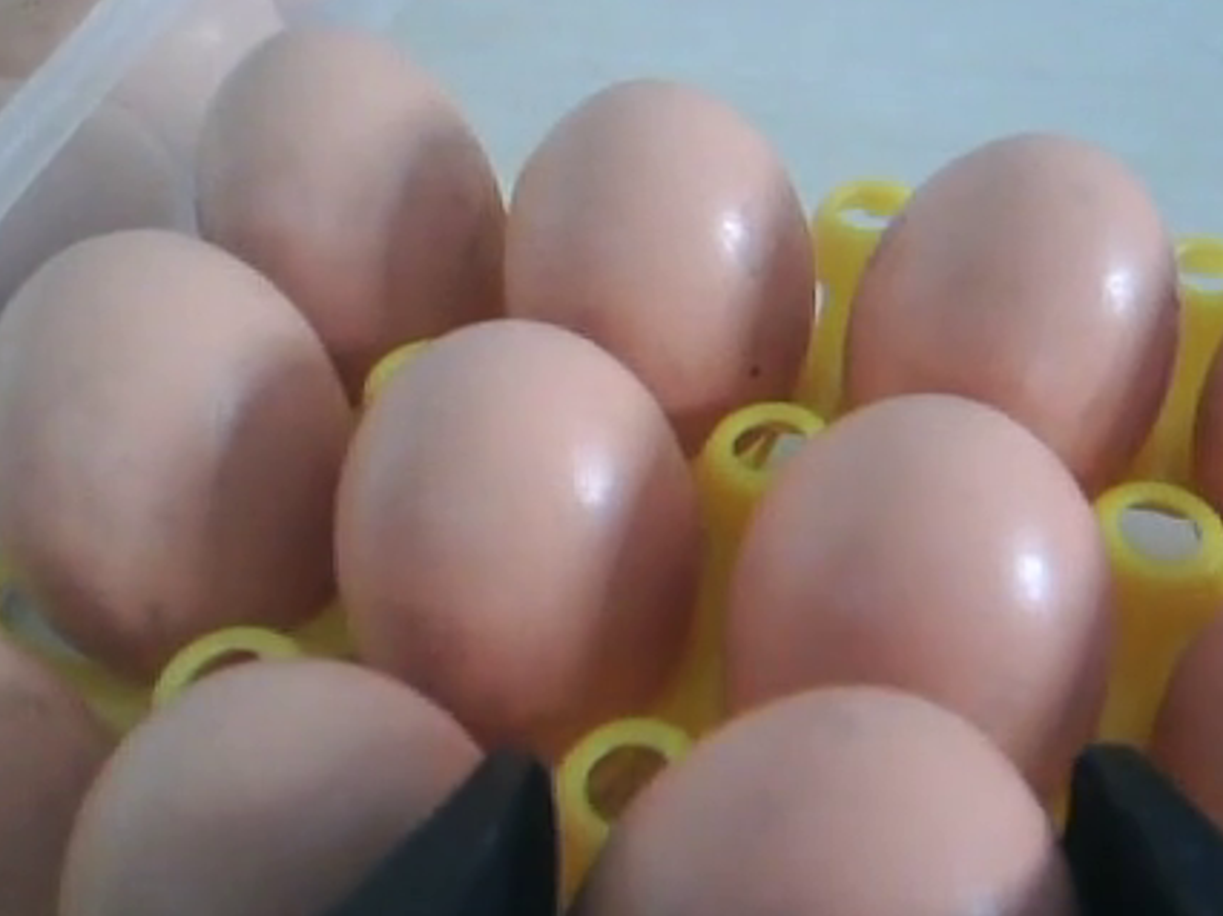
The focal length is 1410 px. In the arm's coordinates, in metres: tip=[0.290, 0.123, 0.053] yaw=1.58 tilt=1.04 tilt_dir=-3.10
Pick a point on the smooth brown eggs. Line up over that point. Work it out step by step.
Smooth brown eggs: at (917, 575)
Where the gripper would land: (813, 848)
Gap right in the image ≈ 0.009 m
Gap up in the image ≈ 0.027 m
Image right, in the arm's axes = (cos(yaw), sin(yaw)) = (cos(1.58), sin(1.58)) = (-0.009, 1.000)
Image up, in the arm's axes = (-sin(yaw), cos(yaw)) = (-1.000, -0.009)
Move = gap right × image right + gap up × image up = 0.009 × (-0.009, 1.000) + 0.027 × (-1.000, -0.009) = (-0.027, 0.009) m
Target = tip + move = (0.290, 0.123) + (-0.027, 0.009) = (0.263, 0.132) m
Distance to move = √((-0.027)² + 0.009²) = 0.028 m
Lined up already (within 0.02 m)? 0.028 ≥ 0.02, so no
